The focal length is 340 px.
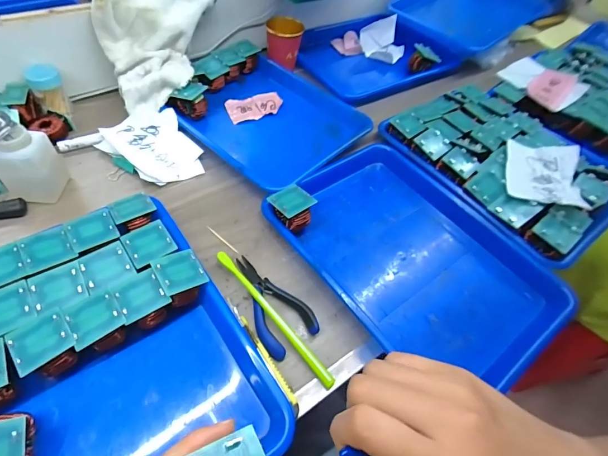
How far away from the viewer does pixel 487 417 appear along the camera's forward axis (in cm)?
16.4

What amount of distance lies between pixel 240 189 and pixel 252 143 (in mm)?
101

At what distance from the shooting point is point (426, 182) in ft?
1.779

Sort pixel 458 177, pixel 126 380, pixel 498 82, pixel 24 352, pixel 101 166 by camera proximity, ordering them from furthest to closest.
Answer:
pixel 498 82 → pixel 458 177 → pixel 101 166 → pixel 126 380 → pixel 24 352

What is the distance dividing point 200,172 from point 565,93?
29.17 inches

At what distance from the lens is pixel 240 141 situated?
0.547m

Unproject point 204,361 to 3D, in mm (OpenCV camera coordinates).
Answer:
(-103, 137, 340)

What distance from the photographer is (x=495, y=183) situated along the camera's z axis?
521 millimetres

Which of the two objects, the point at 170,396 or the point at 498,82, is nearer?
the point at 170,396

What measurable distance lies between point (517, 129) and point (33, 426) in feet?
2.540

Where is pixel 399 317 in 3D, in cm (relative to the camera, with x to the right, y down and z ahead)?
(10.8, 10.4, 40.6)

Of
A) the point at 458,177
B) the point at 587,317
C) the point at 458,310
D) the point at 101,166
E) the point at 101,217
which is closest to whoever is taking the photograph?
the point at 101,217

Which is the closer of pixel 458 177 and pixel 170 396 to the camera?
pixel 170 396

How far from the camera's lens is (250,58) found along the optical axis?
0.667 metres

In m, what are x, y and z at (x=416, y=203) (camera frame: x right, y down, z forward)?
(0.164, -0.036, 0.525)

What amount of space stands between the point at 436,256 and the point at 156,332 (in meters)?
0.361

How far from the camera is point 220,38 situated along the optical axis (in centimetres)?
64.7

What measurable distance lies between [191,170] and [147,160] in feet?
0.220

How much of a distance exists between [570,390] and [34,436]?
1629 millimetres

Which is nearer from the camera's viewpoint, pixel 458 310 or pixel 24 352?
pixel 24 352

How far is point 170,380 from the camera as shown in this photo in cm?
32.6

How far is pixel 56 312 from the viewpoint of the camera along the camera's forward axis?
0.302 metres

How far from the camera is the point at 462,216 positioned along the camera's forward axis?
50.3 centimetres
